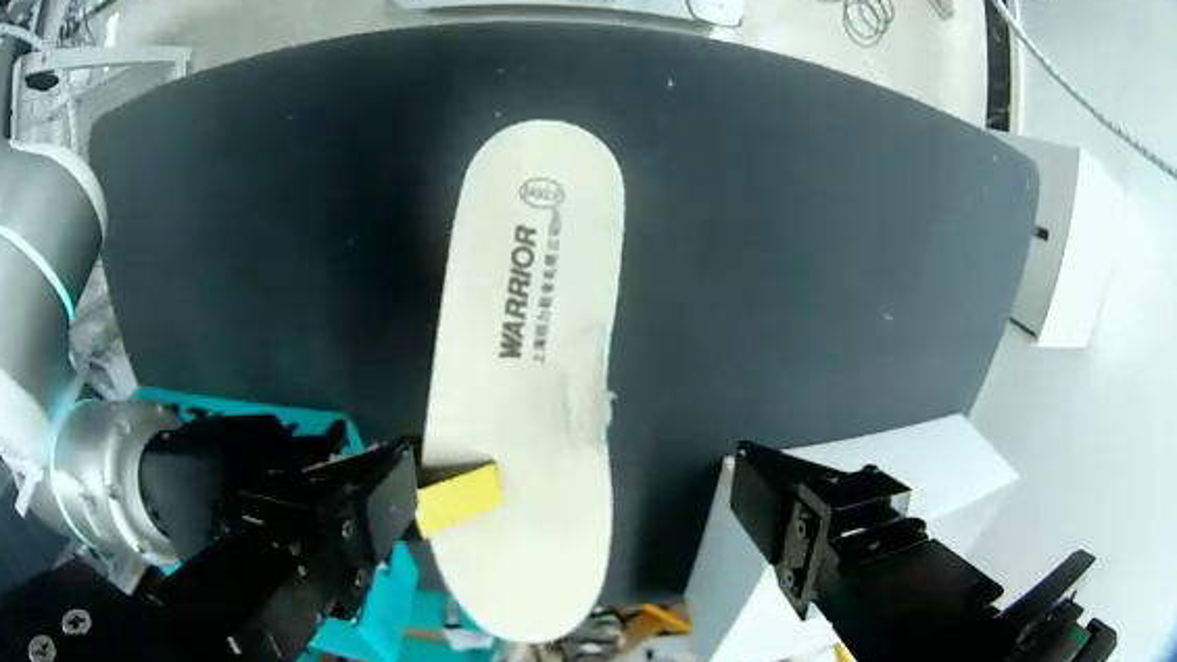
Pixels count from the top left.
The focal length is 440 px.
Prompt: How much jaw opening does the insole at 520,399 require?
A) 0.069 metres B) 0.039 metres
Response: A

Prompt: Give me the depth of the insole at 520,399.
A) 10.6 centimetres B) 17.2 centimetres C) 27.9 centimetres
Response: B

